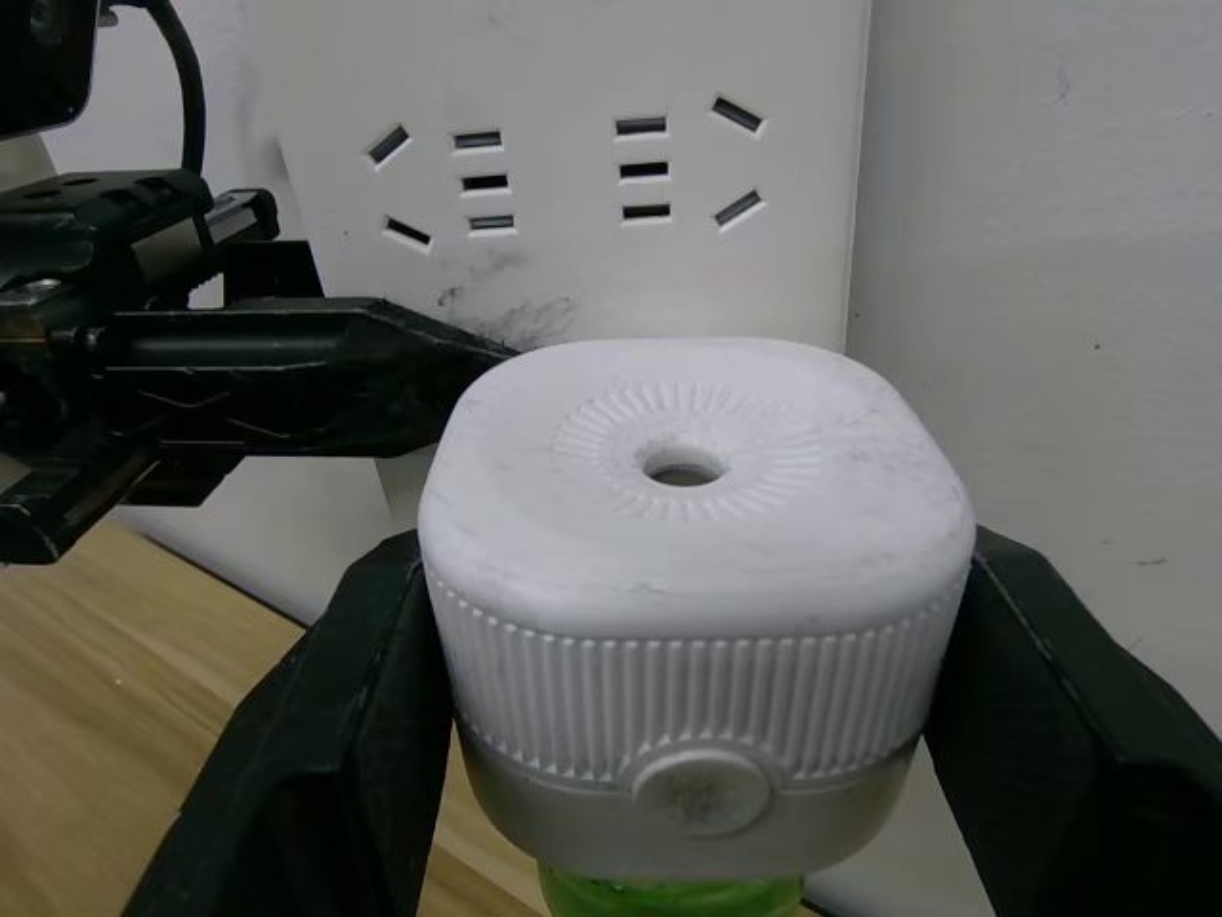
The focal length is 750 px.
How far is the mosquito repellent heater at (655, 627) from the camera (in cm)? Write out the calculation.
Physical span ≈ 4.9 cm
Opposite edges: (438, 627), (951, 627)
Apparent span = 951 - 438 = 513 px
Distance = focal length · physical span / apparent span = 750 · 4.9 / 513 = 7.2 cm
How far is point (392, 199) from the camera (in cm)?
11.4
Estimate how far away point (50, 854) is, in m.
0.331
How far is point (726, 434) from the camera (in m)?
0.086
